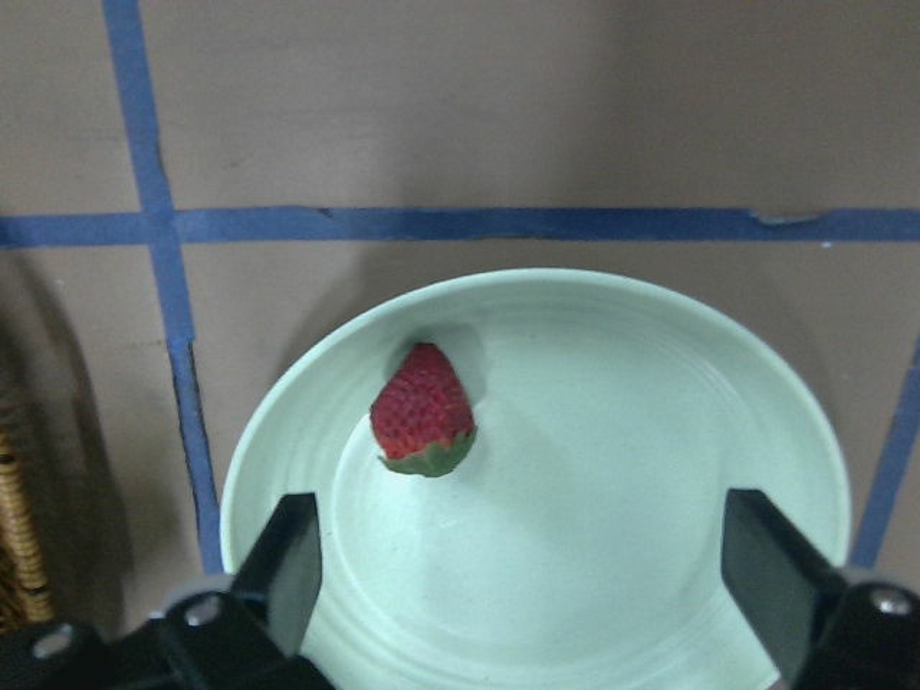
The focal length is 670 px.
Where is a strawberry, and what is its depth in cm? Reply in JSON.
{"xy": [423, 424], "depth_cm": 19.0}
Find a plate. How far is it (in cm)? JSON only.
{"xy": [554, 564], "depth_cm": 23.9}
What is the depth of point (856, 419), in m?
0.22
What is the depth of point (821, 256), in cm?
19.8
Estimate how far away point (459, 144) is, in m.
0.19
